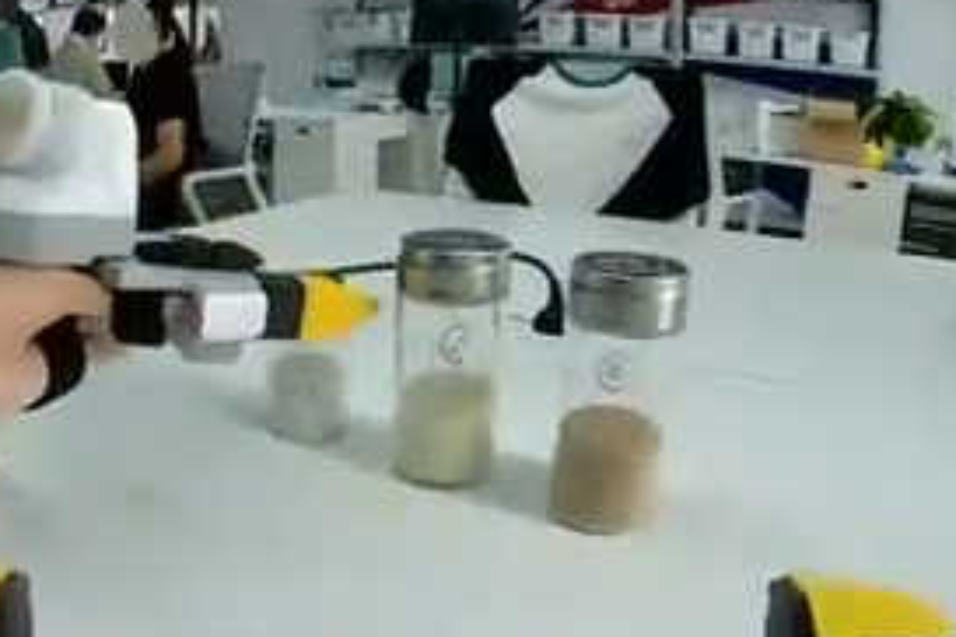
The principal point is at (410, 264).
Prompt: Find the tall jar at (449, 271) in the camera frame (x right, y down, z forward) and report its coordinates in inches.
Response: 0.9, 0.3, 13.1

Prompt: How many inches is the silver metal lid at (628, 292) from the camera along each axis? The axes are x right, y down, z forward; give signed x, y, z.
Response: 3.7, 0.6, 11.5

